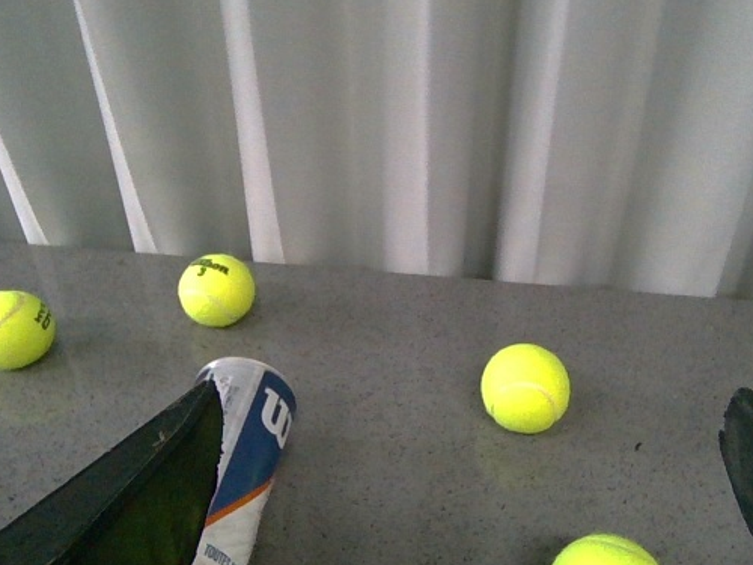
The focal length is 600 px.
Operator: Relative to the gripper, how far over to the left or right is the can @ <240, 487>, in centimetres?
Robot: 11.0 centimetres to the left, more or less.
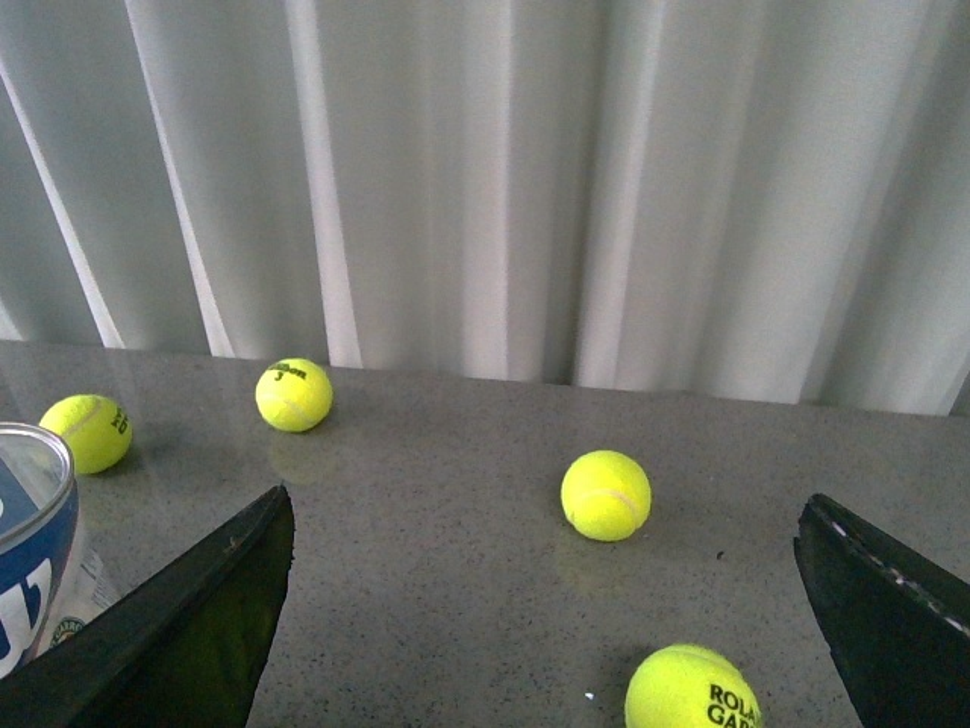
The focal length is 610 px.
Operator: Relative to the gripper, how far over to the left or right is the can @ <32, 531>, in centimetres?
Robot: 16.6 centimetres to the left, more or less.
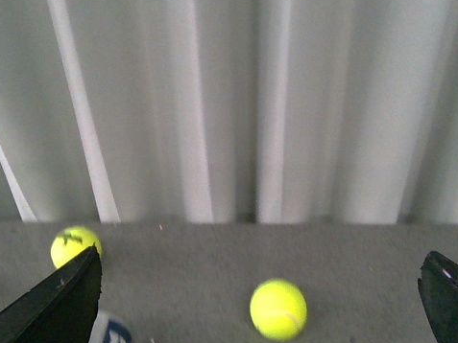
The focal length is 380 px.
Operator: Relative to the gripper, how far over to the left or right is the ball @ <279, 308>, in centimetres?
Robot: 5.7 centimetres to the right, more or less.
